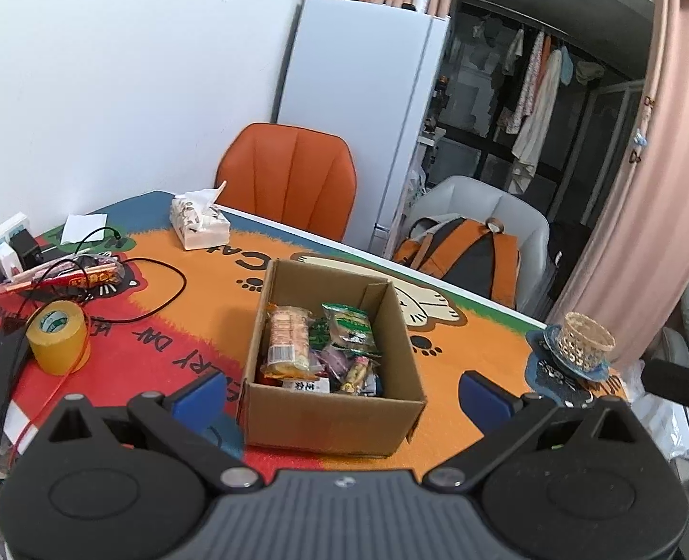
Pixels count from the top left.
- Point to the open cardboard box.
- 333,347
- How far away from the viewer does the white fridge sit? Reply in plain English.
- That's 45 inches.
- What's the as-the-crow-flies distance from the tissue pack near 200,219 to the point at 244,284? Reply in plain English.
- Around 6 inches, point to point.
